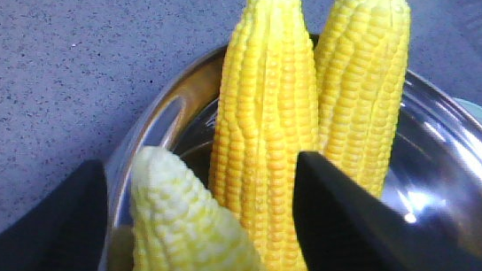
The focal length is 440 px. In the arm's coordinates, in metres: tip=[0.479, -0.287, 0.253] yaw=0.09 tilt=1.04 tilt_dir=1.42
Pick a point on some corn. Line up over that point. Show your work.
Corn: pixel (268, 106)
Where the gripper would land: (185, 196)
Gap right in the image: about 0.046 m
Gap up in the image: about 0.052 m
Image right, in the arm's axes = (cos(yaw), sin(yaw)) = (cos(0.09), sin(0.09)) = (0.996, 0.090)
Image up, in the arm's axes = (-sin(yaw), cos(yaw)) = (-0.090, 0.996)
Move = gap right * image right + gap up * image up = 0.046 * (0.996, 0.090) + 0.052 * (-0.090, 0.996) = (0.041, 0.056) m
New position = tip + move = (0.479, -0.287) + (0.041, 0.056) = (0.520, -0.231) m
Length of the move = sqrt(0.041^2 + 0.056^2) = 0.069 m
Lined up already (within 0.02 m)? 0.069 >= 0.02, so no
